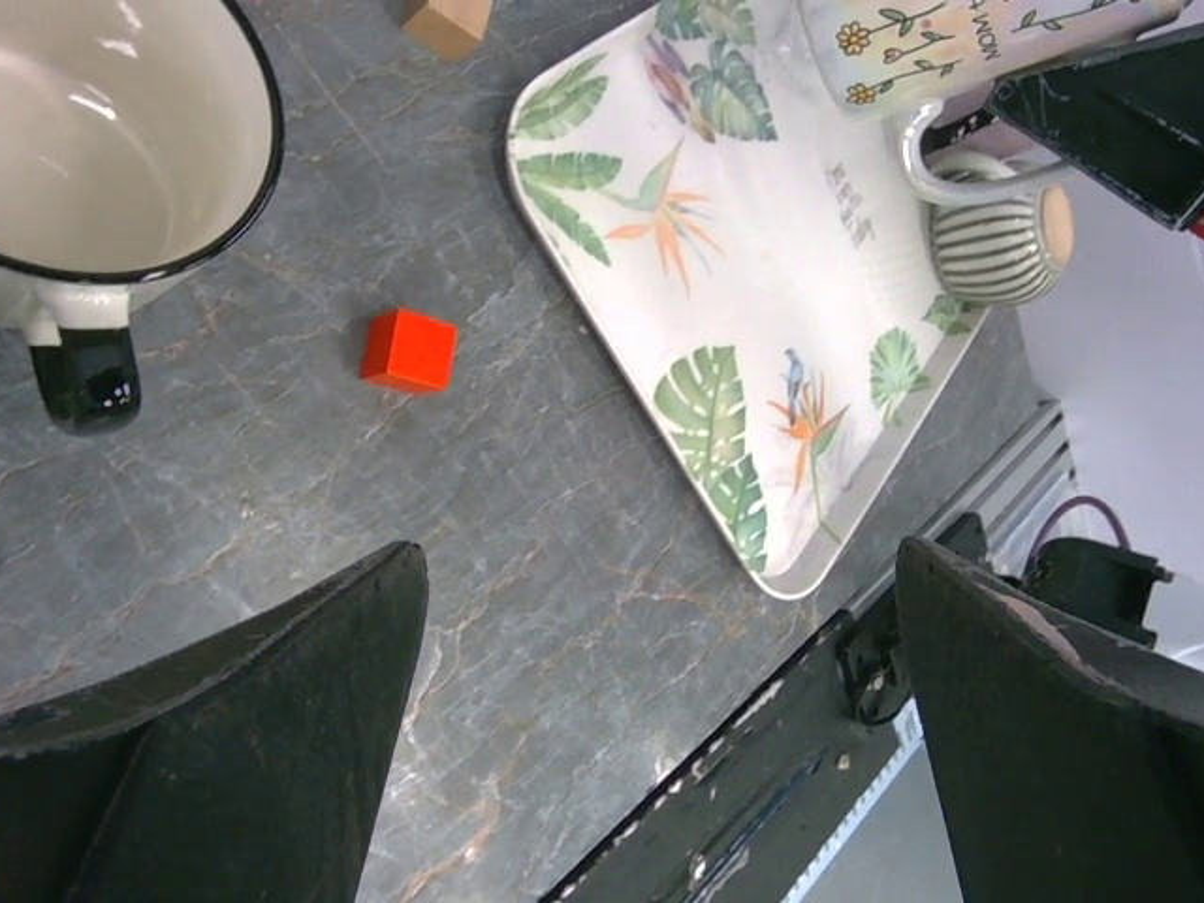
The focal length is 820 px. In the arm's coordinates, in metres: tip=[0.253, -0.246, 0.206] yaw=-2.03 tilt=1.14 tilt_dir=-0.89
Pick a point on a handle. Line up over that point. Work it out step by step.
Handle: at (87, 371)
Going straight down, the gripper lands at: (295, 544)
Error right in the image ≈ -0.075 m
Error up in the image ≈ 0.042 m
Image right, in the arm's axes = (cos(yaw), sin(yaw)) = (cos(-2.03), sin(-2.03)) = (-0.443, -0.896)
Image up, in the arm's axes = (-sin(yaw), cos(yaw)) = (0.896, -0.443)
Move = error right × image right + error up × image up = -0.075 × (-0.443, -0.896) + 0.042 × (0.896, -0.443) = (0.071, 0.049) m
Target = tip + move = (0.253, -0.246) + (0.071, 0.049) = (0.324, -0.197) m
Length of the move = √(0.071² + 0.049²) = 0.086 m
Lined up before moving (within 0.02 m)? 0.086 ≥ 0.02, so no
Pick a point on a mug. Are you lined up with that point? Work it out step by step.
Mug: at (70, 123)
Going straight down, the gripper lands at: (295, 544)
Error right in the image ≈ -0.075 m
Error up in the image ≈ 0.129 m
Image right, in the arm's axes = (cos(yaw), sin(yaw)) = (cos(-2.03), sin(-2.03)) = (-0.443, -0.896)
Image up, in the arm's axes = (-sin(yaw), cos(yaw)) = (0.896, -0.443)
Move = error right × image right + error up × image up = -0.075 × (-0.443, -0.896) + 0.129 × (0.896, -0.443) = (0.149, 0.010) m
Target = tip + move = (0.253, -0.246) + (0.149, 0.010) = (0.402, -0.236) m
Length of the move = √(0.149² + 0.010²) = 0.149 m
Lined up (within 0.02 m)? 0.149 ≥ 0.02, so no
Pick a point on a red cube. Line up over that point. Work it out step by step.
Red cube: at (407, 362)
Going straight down, the gripper lands at: (295, 544)
Error right in the image ≈ 0.028 m
Error up in the image ≈ 0.067 m
Image right, in the arm's axes = (cos(yaw), sin(yaw)) = (cos(-2.03), sin(-2.03)) = (-0.443, -0.896)
Image up, in the arm's axes = (-sin(yaw), cos(yaw)) = (0.896, -0.443)
Move = error right × image right + error up × image up = 0.028 × (-0.443, -0.896) + 0.067 × (0.896, -0.443) = (0.048, -0.055) m
Target = tip + move = (0.253, -0.246) + (0.048, -0.055) = (0.301, -0.301) m
Length of the move = √(0.048² + (-0.055)²) = 0.073 m
Lined up before moving (within 0.02 m)? 0.073 ≥ 0.02, so no
